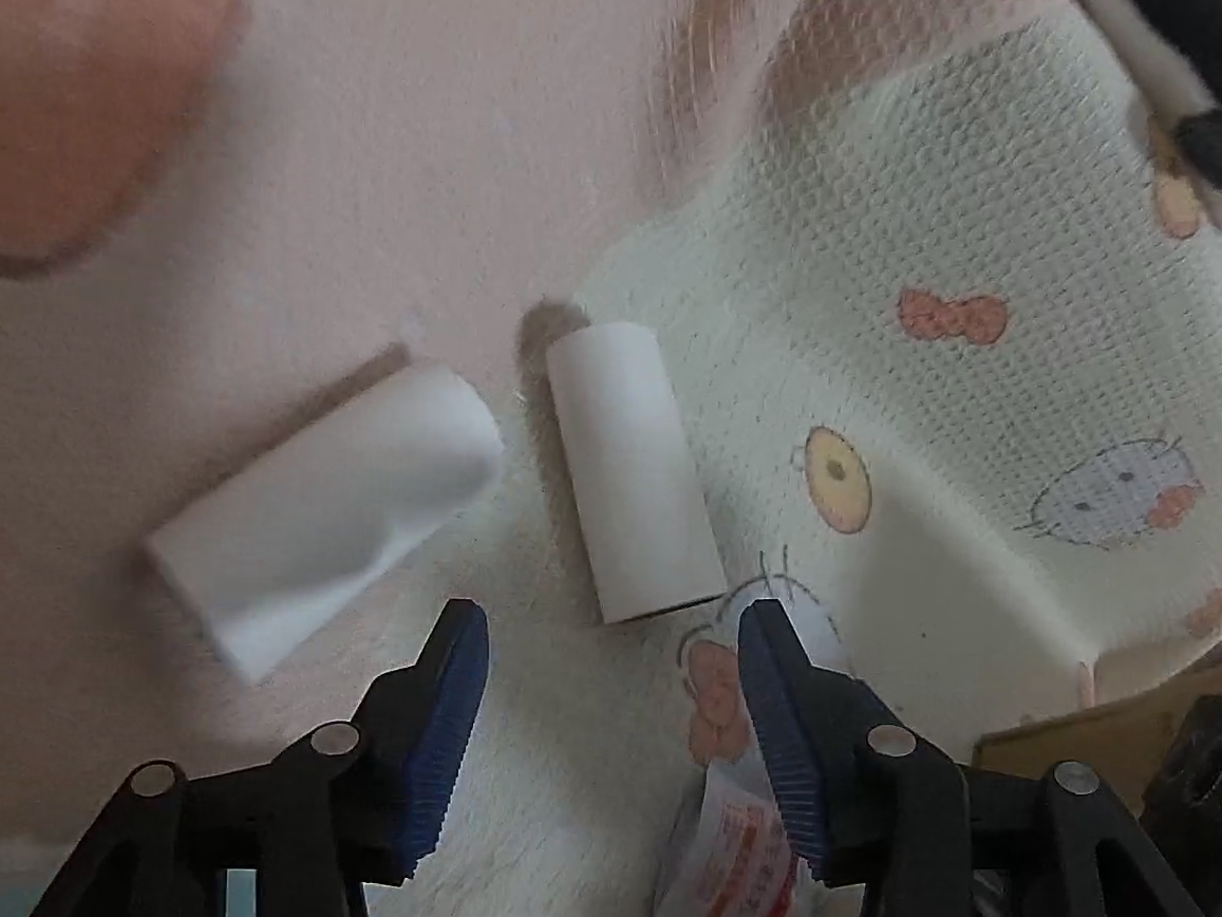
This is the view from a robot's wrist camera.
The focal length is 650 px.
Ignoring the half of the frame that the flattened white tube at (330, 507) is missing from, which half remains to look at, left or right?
Left
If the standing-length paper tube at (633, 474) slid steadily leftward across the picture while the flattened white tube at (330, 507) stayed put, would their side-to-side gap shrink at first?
Yes
